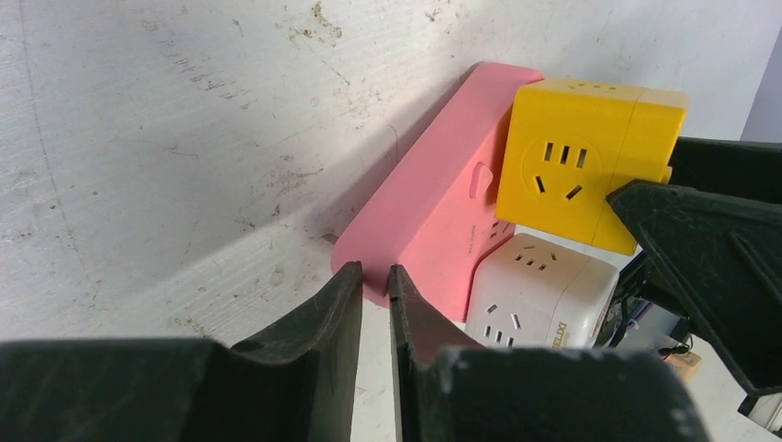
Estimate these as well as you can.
**Question:** The yellow plug located at x=593, y=133 lands on which side, left or right, if the image is flipped side-to-side?
**Answer:** left

**Question:** Which side edge, left or right, could the white plug located at x=544, y=285 reach with the shorter sideways trip?
**Answer:** right

